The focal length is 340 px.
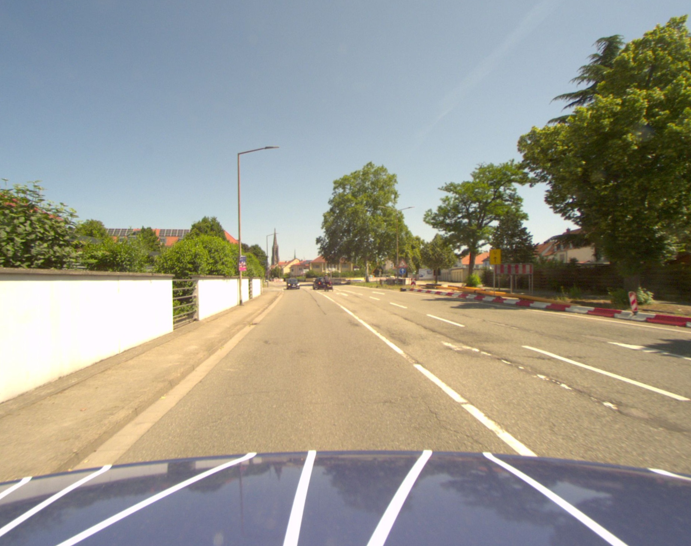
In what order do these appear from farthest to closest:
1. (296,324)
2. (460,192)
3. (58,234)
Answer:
(460,192)
(296,324)
(58,234)

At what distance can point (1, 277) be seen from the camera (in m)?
4.29

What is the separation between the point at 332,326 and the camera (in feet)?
36.1

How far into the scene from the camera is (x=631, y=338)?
858 cm

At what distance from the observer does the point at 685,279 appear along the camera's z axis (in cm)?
1836

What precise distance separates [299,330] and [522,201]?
113 feet

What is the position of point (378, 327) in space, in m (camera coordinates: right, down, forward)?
(0.91, 1.69, 10.58)

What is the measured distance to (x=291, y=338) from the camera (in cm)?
922

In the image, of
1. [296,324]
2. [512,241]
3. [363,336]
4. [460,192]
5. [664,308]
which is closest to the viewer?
[363,336]

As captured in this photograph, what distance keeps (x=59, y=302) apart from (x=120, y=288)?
1.65 metres

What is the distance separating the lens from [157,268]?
11.2 meters

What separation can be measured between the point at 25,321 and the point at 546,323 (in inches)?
492

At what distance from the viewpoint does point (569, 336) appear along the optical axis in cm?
879

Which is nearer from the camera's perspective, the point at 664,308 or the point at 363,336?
the point at 363,336

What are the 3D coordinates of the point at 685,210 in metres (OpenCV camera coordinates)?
(13.56, -2.48, 15.36)

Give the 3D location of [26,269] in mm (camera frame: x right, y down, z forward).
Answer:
(-4571, -51, 4424)

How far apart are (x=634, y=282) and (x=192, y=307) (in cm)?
1901

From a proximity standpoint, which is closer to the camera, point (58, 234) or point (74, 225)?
point (58, 234)

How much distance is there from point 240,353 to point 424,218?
34.6 m

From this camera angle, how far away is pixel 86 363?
17.1 ft

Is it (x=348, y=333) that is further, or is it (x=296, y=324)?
(x=296, y=324)

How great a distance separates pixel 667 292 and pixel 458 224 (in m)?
20.1

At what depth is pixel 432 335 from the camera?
9.39 metres
